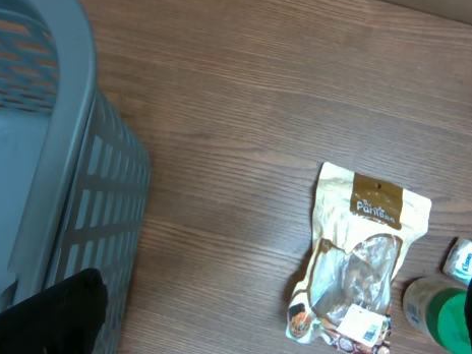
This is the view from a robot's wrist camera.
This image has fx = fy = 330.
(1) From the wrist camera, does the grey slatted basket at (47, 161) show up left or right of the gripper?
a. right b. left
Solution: b
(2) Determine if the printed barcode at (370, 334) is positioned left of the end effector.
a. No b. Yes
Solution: a
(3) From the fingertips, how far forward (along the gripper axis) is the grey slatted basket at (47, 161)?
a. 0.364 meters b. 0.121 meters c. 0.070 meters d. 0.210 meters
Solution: c
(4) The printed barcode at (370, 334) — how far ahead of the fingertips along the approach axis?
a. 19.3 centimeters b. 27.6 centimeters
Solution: a
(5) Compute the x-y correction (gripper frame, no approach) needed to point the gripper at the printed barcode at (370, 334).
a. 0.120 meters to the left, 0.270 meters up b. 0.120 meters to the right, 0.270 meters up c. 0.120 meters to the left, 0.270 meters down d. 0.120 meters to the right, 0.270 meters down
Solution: d
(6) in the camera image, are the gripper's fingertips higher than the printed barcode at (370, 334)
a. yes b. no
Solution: a
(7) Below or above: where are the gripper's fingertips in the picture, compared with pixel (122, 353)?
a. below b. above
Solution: b
